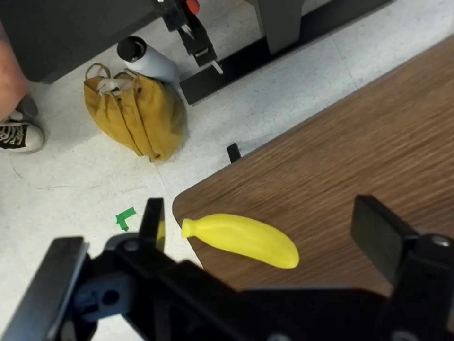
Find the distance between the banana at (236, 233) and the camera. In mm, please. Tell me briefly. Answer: From the lens, the banana at (236, 233) is about 288 mm away.
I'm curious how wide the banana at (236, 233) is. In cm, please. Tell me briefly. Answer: The banana at (236, 233) is roughly 3.1 cm across.
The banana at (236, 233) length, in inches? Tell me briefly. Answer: Lengthwise, the banana at (236, 233) comes in at around 3.9 in.
